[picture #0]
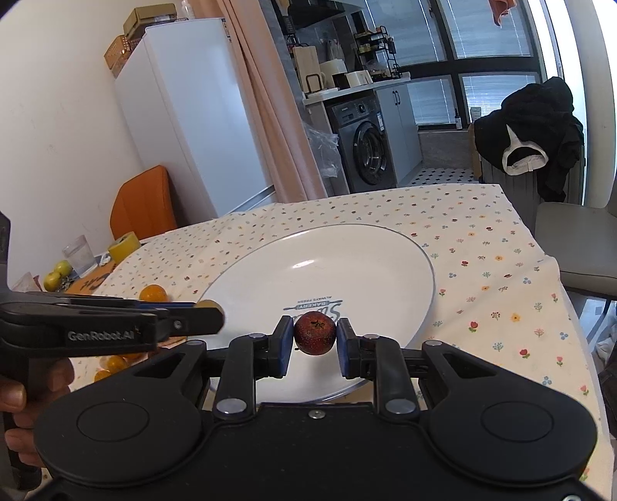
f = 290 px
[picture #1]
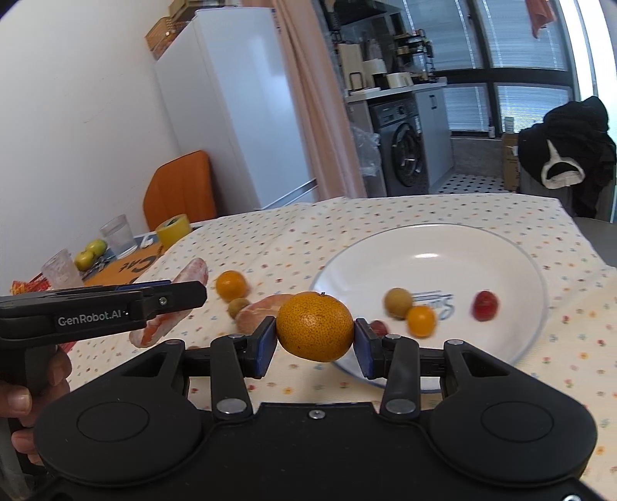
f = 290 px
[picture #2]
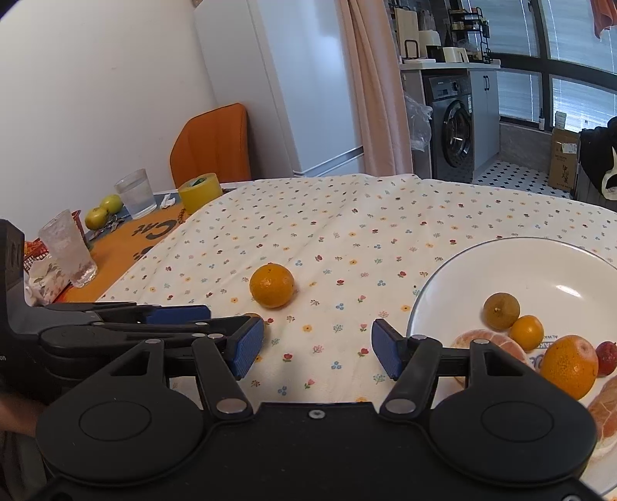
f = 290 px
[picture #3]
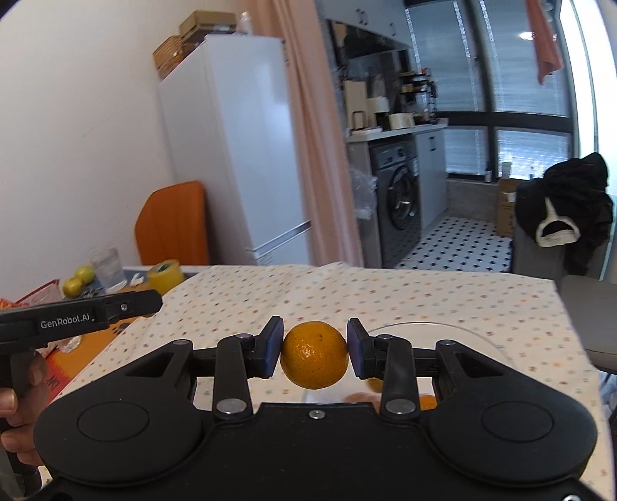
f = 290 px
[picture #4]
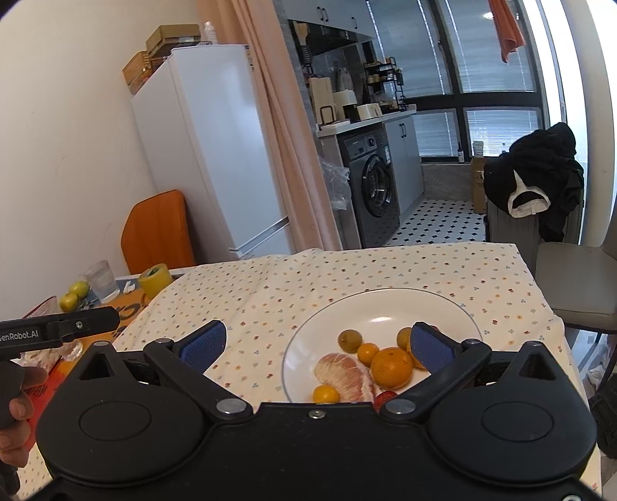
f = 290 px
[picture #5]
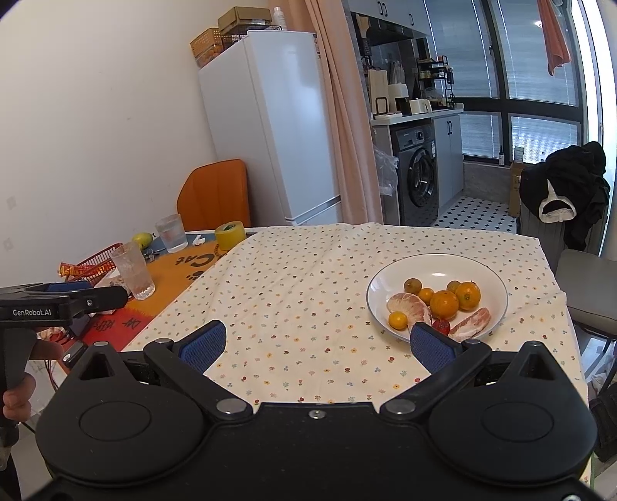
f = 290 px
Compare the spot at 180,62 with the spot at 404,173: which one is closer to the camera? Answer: spot at 180,62
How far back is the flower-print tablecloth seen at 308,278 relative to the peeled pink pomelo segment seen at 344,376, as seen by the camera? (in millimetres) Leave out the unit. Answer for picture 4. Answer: 232
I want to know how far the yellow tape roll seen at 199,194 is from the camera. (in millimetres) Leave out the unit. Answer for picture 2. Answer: 471
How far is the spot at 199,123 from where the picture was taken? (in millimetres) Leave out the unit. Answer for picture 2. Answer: 1075
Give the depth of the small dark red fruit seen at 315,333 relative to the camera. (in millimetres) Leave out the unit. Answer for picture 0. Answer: 126
